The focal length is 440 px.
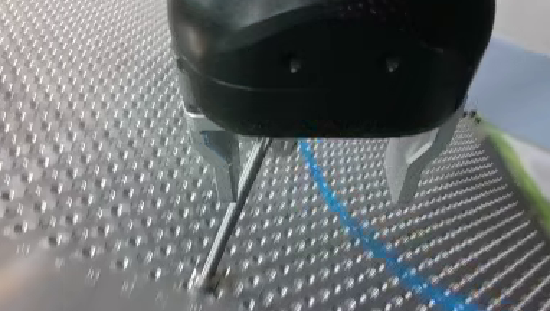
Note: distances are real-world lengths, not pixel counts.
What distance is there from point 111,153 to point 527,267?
40.9 centimetres

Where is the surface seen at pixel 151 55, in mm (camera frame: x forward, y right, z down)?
(517, -144, -117)

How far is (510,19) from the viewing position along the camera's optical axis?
1268 millimetres

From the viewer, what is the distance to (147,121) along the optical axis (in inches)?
15.70

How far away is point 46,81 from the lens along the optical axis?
0.388m

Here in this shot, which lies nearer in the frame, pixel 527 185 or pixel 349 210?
pixel 349 210

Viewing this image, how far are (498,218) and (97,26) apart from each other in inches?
20.54

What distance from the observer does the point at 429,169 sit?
54.8 centimetres

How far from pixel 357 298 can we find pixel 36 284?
20.4cm

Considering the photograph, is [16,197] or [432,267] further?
[432,267]

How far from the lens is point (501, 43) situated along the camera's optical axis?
1255 millimetres

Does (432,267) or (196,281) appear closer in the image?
(196,281)

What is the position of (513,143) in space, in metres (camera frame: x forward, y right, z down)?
(0.803, 0.438, -0.022)

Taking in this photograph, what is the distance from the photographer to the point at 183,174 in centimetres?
35.3

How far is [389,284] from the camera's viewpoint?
337 mm

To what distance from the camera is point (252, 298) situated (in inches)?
10.88

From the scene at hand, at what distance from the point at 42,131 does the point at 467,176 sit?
1.622 ft

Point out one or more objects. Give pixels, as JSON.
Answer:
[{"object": "blue cable", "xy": [353, 229]}]
